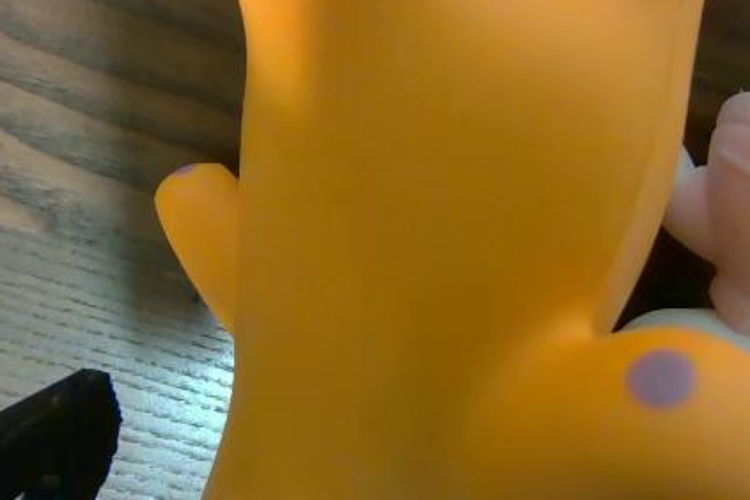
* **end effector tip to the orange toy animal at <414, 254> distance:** 0.033 meters
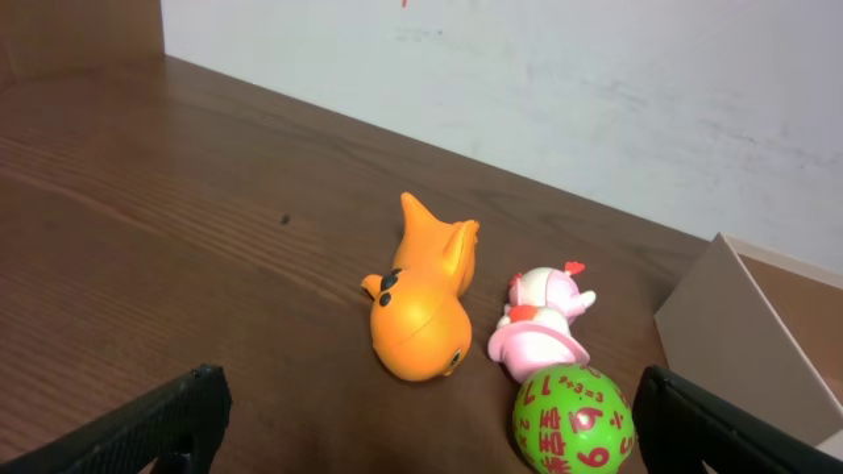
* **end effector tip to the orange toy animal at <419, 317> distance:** 0.158 meters
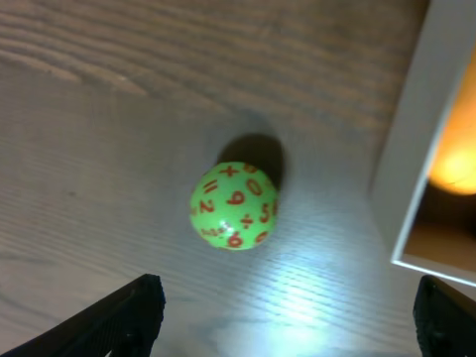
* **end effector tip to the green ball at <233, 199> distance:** 0.125 meters
